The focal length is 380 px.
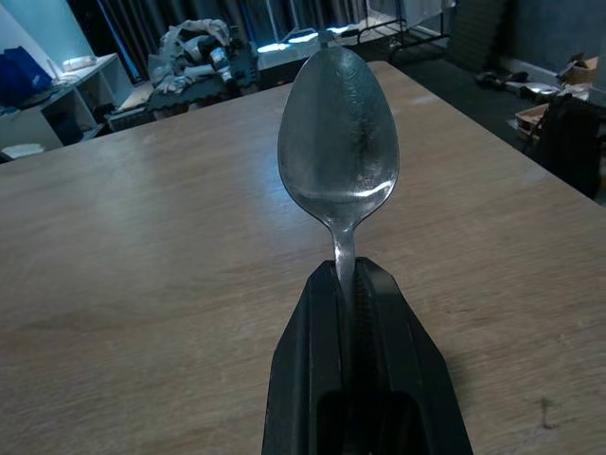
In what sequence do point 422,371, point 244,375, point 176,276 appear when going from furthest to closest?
point 176,276 > point 244,375 > point 422,371

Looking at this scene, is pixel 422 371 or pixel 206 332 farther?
pixel 206 332

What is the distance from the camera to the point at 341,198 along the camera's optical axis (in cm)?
12.2

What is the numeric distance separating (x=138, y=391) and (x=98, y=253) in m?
0.157

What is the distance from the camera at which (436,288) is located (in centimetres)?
20.6

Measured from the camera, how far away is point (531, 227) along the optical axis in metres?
0.225

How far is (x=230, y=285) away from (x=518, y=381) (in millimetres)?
161

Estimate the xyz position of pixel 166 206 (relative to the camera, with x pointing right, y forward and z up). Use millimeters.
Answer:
(-123, 356, 16)

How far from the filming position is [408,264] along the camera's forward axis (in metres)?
0.225

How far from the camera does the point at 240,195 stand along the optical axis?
0.340 m

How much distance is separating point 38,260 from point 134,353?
0.175 metres

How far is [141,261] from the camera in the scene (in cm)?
29.3

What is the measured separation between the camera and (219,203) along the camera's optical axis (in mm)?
337

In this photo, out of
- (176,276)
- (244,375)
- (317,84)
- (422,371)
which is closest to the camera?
(422,371)

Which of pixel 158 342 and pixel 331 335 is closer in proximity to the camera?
pixel 331 335

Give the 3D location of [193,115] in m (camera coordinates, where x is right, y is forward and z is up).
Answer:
(-0.153, 0.558, 0.154)

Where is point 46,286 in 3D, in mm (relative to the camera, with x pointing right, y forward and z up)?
(-191, 295, -47)

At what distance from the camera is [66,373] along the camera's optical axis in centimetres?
22.0

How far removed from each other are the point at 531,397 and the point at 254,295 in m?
0.146

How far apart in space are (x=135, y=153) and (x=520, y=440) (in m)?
0.478

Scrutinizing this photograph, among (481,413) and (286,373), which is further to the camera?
(481,413)

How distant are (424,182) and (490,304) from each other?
12.3 cm

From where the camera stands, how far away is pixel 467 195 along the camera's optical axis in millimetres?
265
